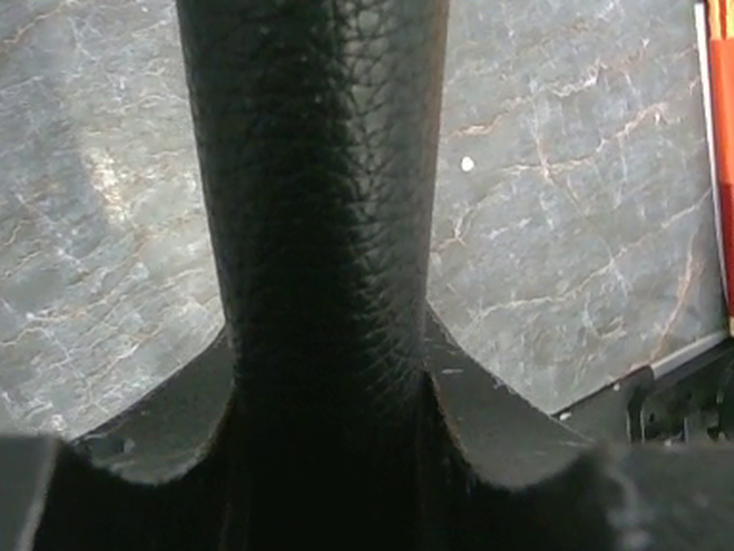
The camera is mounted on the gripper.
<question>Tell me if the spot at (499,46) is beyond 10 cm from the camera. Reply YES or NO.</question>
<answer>YES</answer>
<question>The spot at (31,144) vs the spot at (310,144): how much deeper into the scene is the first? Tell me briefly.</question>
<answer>Around 18.2 cm, I think.</answer>
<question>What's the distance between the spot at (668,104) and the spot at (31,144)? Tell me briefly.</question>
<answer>Straight line: 36.7 cm.</answer>
